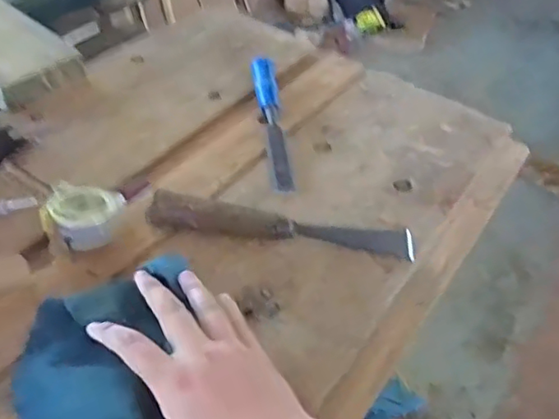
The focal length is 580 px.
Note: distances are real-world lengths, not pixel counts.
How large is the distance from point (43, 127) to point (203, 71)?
20.8 cm

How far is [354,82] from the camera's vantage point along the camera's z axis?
76.9cm

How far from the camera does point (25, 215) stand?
545mm

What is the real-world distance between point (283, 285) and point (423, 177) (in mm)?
225

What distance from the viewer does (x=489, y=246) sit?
5.455ft

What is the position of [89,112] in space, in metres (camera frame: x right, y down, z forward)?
(-0.225, -0.115, 0.680)

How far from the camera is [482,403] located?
1385 millimetres

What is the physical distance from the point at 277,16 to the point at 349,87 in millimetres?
2104

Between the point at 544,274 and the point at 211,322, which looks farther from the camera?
the point at 544,274

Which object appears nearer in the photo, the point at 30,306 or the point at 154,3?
the point at 30,306

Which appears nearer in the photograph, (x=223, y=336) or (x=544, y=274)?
(x=223, y=336)

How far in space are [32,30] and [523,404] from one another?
1333 mm

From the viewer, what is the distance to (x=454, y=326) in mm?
1493

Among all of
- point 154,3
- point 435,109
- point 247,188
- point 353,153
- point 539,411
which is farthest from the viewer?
point 154,3

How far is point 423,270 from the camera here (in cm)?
54.6

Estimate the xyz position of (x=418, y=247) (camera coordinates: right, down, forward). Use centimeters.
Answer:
(13.6, 3.7, 56.3)

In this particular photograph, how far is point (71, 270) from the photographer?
50.6 cm

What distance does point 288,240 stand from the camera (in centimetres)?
54.3

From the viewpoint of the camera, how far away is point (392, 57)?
2.536 meters

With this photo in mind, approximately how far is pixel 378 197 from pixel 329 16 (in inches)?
82.89

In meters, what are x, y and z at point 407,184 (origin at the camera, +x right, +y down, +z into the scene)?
(0.140, -0.027, 0.629)

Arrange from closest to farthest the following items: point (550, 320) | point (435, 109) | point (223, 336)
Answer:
1. point (223, 336)
2. point (435, 109)
3. point (550, 320)

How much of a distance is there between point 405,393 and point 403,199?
2.747 ft
